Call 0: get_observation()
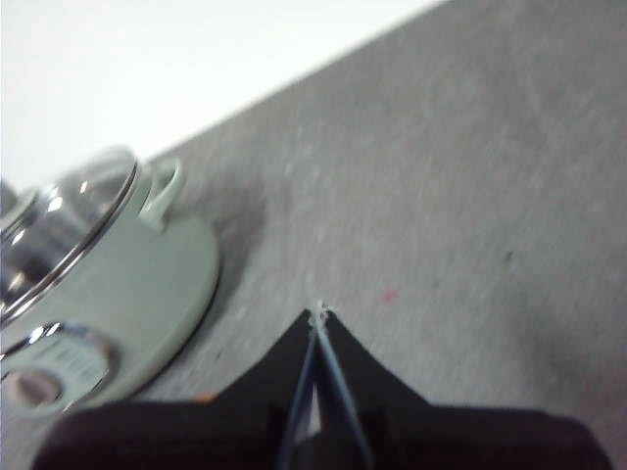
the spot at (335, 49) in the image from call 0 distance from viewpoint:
72.2 centimetres
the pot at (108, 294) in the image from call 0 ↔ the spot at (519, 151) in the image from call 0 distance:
35.1 centimetres
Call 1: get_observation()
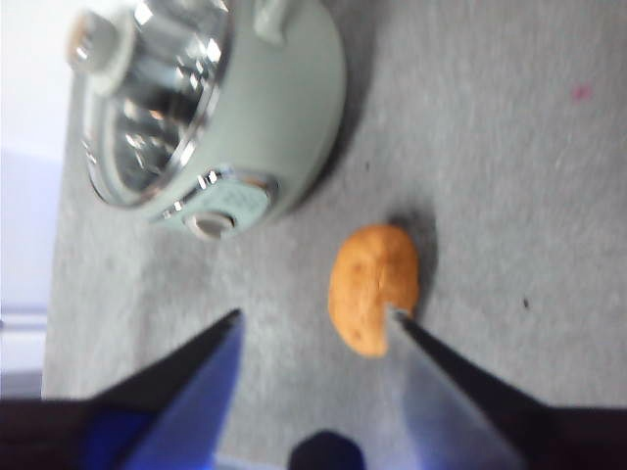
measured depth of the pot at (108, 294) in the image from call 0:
34.4 centimetres
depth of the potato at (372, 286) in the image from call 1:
29.6 centimetres
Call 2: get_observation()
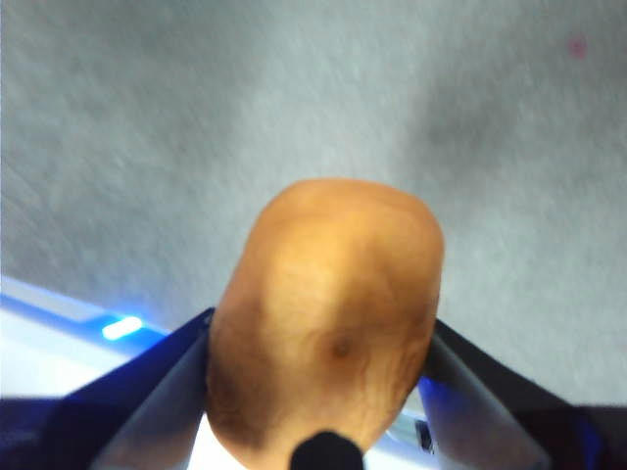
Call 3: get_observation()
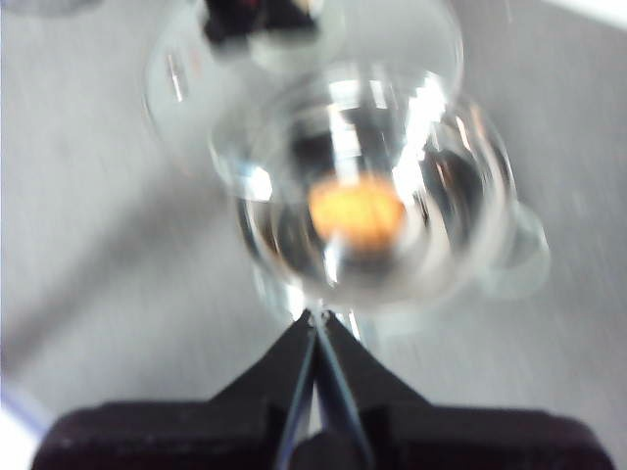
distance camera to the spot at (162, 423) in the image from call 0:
5.4 centimetres
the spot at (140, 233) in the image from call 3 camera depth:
51.7 centimetres
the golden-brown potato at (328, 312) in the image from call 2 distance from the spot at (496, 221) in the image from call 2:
23.0 centimetres
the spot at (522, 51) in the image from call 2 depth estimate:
27.5 centimetres
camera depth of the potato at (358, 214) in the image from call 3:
42.4 centimetres
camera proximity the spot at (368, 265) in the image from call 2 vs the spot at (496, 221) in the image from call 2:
the spot at (368, 265) in the image from call 2
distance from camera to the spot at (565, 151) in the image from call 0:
34.6 centimetres
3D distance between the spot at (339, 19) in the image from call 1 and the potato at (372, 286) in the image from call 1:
27.5 centimetres
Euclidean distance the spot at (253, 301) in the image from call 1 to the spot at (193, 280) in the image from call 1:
11.7 centimetres
